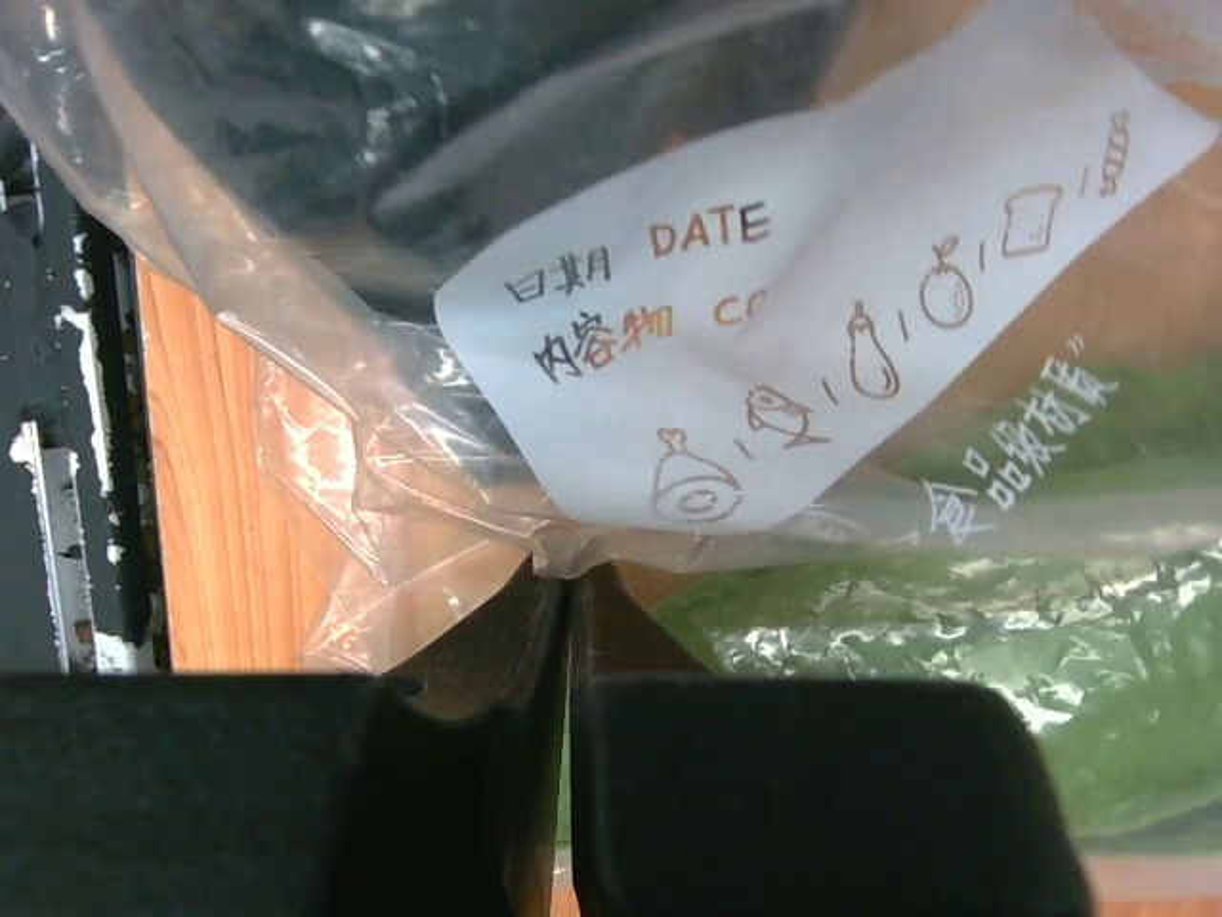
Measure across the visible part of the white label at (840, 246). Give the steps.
True span ≈ 4.3 cm
Edges: (760, 123), (936, 394)
Span in the image = √((936 − 760)² + (394 − 123)²) = 323 px
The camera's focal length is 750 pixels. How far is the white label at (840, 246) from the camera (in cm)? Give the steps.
Distance from the camera = focal length × true span ÷ span in the image = 750 × 4.3 ÷ 323 = 10.0 cm
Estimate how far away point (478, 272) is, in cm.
9.5
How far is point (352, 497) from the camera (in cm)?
18.6
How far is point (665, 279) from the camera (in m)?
0.094
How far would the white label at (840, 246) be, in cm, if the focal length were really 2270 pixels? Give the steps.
Distance from the camera = focal length × true span ÷ span in the image = 2270 × 4.3 ÷ 323 = 30.2 cm
